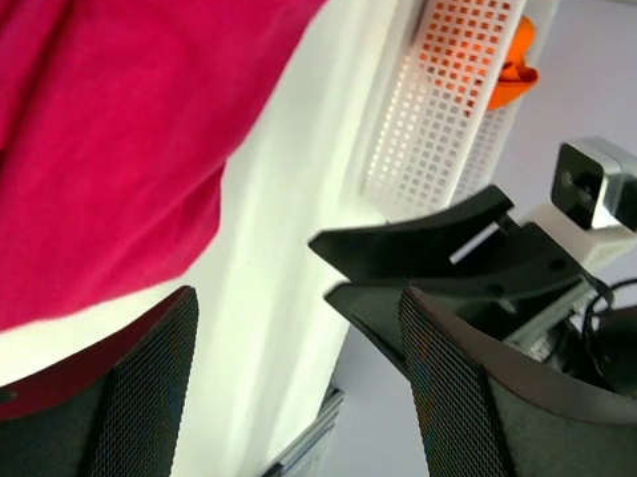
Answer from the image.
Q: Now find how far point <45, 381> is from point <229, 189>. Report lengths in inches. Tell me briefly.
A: Close to 12.2 inches.
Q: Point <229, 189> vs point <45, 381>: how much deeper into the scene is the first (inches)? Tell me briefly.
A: It's 12.0 inches farther away.
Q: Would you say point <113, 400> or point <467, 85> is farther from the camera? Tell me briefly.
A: Point <467, 85> is more distant.
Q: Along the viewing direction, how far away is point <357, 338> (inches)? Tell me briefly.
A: It's about 36.2 inches away.
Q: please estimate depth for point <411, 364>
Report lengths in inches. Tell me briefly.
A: Roughly 5.5 inches.
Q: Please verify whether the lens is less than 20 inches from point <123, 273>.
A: yes
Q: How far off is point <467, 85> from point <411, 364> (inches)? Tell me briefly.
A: Looks like 17.2 inches.
